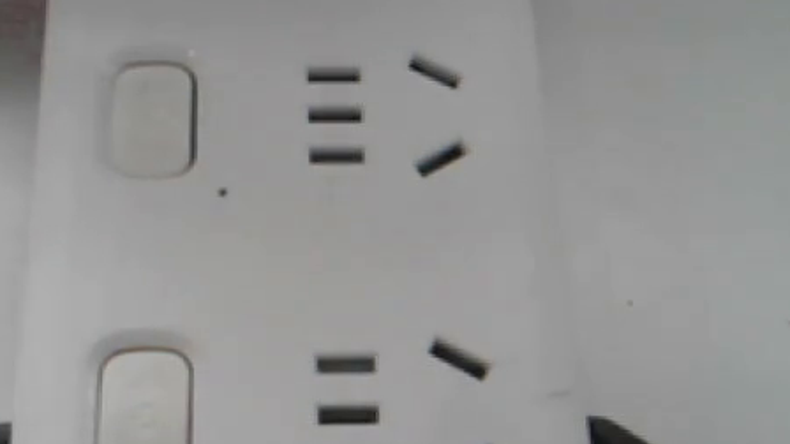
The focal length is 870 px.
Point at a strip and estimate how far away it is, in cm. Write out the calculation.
Position in the image: (295, 258)
Edges: (23, 310), (566, 310)
Size in the image = 566 − 23 = 543 px
Physical size ≈ 6.6 cm
Distance = focal length × physical size ÷ size in the image = 870 × 6.6 ÷ 543 = 10.6 cm
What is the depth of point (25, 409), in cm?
10.1
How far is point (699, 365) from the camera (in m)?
0.137
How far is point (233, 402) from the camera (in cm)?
10.1
